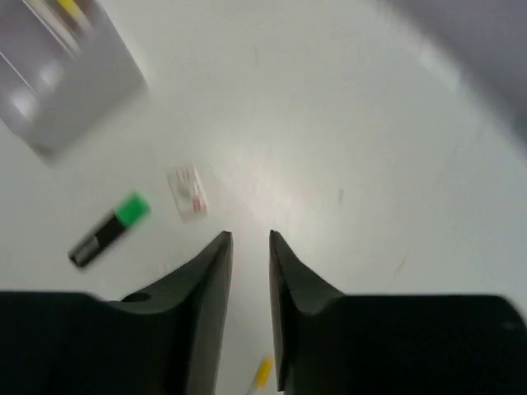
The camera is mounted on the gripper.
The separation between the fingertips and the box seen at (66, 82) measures 0.331m.
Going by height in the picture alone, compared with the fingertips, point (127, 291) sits lower.
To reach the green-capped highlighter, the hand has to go left.
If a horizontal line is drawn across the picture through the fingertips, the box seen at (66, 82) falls above it.
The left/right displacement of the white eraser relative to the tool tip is 0.090m left.
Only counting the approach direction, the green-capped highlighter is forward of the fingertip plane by 0.141m.
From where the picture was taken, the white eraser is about 0.404m away.
